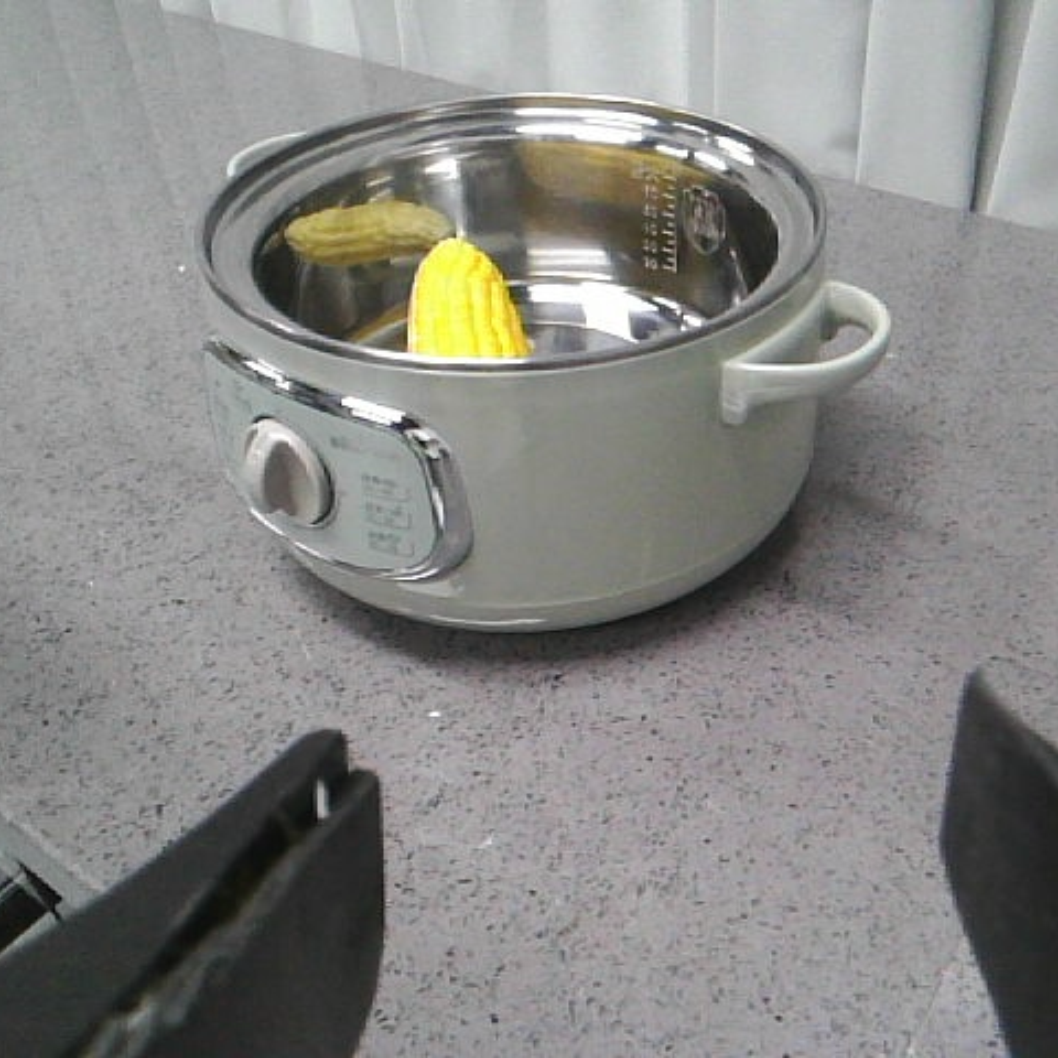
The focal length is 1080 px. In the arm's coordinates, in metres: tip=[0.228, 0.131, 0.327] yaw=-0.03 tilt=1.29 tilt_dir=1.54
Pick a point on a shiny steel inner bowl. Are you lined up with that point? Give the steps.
Shiny steel inner bowl: at (598, 210)
Going straight down, the gripper lands: below the image
Offset right in the image ≈ -0.023 m
Offset up in the image ≈ 0.427 m
Image right, in the arm's axes = (cos(yaw), sin(yaw)) = (cos(-0.03), sin(-0.03)) = (1.000, -0.030)
Image up, in the arm's axes = (-sin(yaw), cos(yaw)) = (0.030, 1.000)
Move = offset right × image right + offset up × image up = -0.023 × (1.000, -0.030) + 0.427 × (0.030, 1.000) = (-0.010, 0.428) m
Target = tip + move = (0.228, 0.131) + (-0.010, 0.428) = (0.218, 0.559) m
Distance to move = √((-0.010)² + 0.428²) = 0.428 m
Lined up (within 0.02 m)? 0.428 ≥ 0.02, so no
